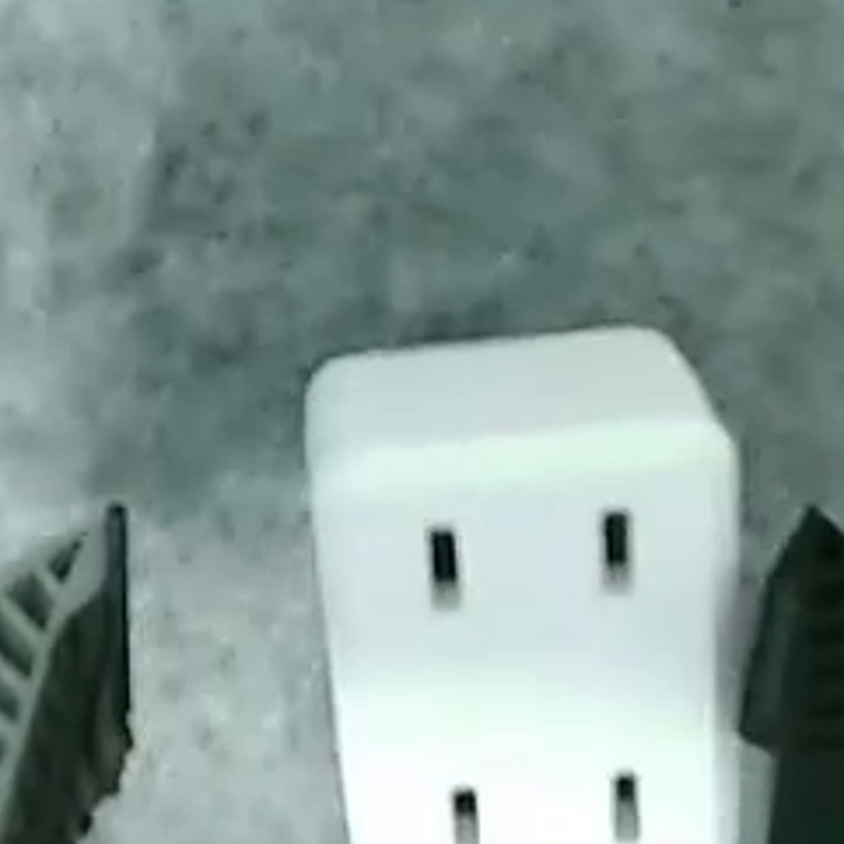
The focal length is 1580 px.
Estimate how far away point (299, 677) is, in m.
0.134
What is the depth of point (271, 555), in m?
0.130
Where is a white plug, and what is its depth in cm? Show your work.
Location: (527, 502)
Endpoints: (333, 693), (727, 653)
Span in the image = √((727 - 333)² + (693 - 653)²) = 396 px
Real span ≈ 2.7 cm
Depth = focal length × real span / span in the image = 1580 × 2.7 / 396 = 10.8 cm
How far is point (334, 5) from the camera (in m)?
0.116
